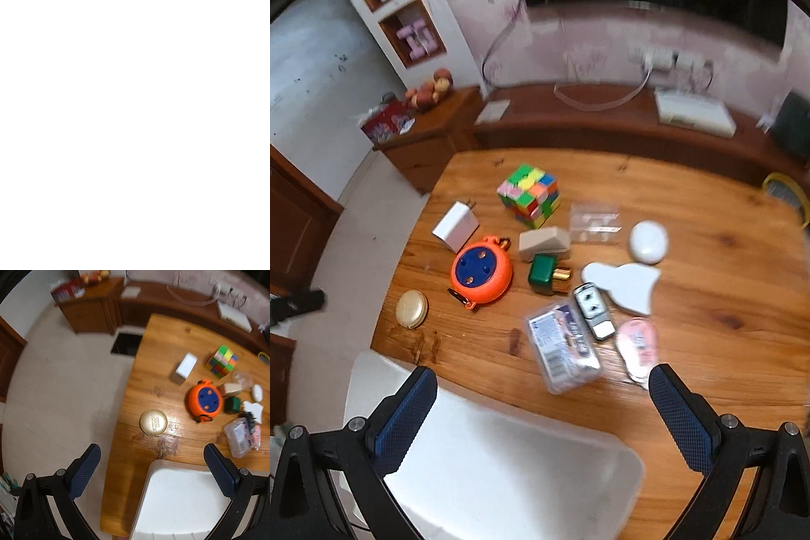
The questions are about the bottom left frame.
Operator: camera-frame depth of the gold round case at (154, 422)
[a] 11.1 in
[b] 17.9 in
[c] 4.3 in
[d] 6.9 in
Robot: a
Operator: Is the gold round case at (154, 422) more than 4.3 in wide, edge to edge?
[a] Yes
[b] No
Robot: b
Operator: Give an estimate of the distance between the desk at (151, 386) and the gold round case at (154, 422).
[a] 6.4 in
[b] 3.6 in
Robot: b
